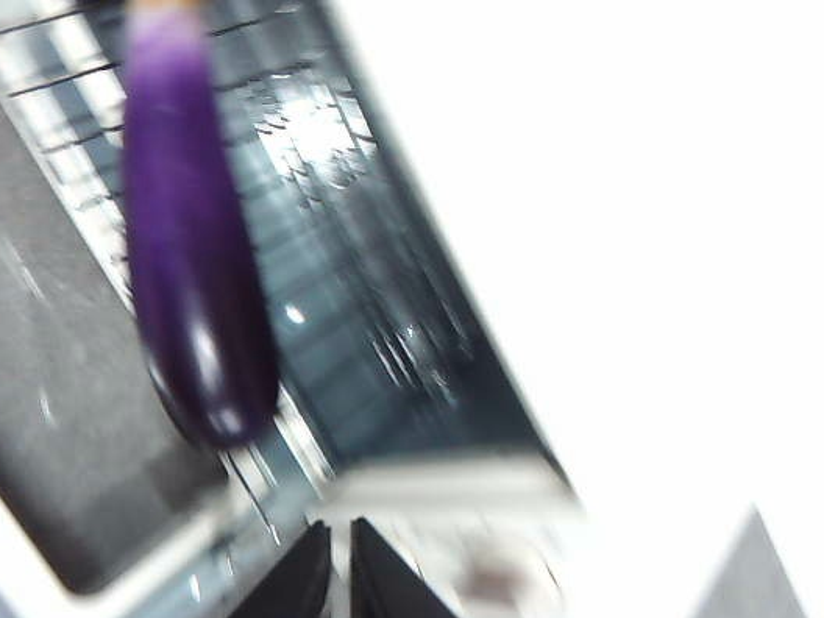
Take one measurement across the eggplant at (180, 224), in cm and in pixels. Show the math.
Real size ≈ 4.3 cm
Edge pixels: (125, 237), (242, 211)
Size in pixels = √((242 − 125)² + (237 − 211)²) = 120 px
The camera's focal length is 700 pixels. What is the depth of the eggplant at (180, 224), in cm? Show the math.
Distance from the camera = focal length × real size ÷ size in pixels = 700 × 4.3 ÷ 120 = 25.1 cm
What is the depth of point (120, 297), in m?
0.352
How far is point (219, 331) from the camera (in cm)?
24.5
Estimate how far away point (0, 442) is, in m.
0.312
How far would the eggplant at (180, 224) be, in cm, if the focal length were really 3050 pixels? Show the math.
Distance from the camera = focal length × real size ÷ size in pixels = 3050 × 4.3 ÷ 120 = 109.3 cm
